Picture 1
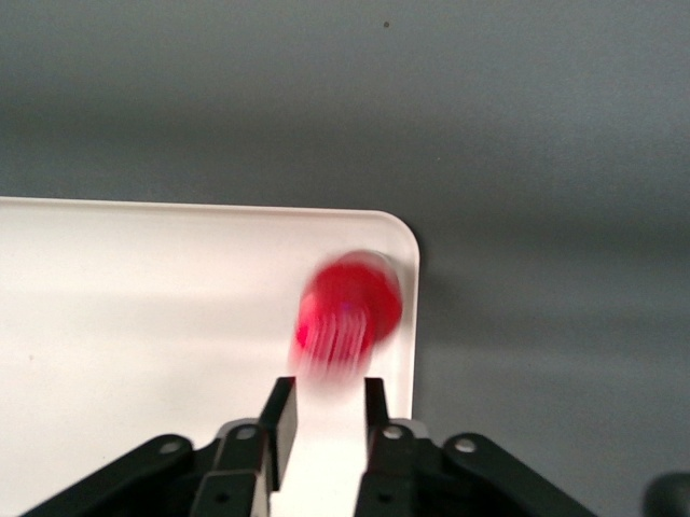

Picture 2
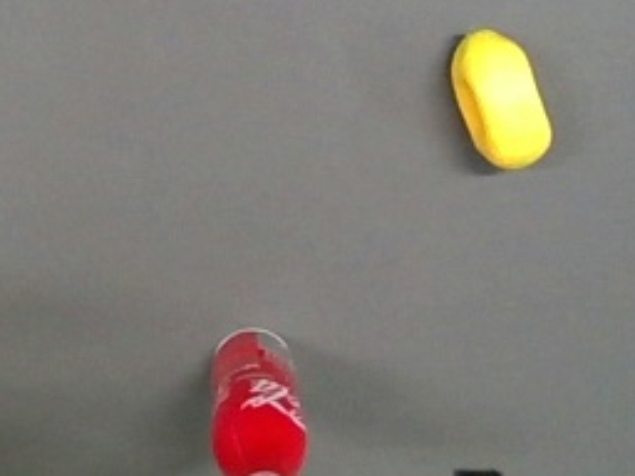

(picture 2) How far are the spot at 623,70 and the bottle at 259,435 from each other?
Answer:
12.6 inches
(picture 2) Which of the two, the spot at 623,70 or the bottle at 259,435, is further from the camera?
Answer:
the spot at 623,70
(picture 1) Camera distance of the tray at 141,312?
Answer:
12.3 inches
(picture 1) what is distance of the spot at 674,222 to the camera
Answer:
11.8 inches
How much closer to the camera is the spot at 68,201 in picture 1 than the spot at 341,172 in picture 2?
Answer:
11.5 inches
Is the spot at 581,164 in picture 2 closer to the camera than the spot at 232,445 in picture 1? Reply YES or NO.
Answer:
NO
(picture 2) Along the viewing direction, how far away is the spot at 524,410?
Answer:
26.2 inches
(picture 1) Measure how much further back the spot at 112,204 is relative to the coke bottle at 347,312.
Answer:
3.7 inches
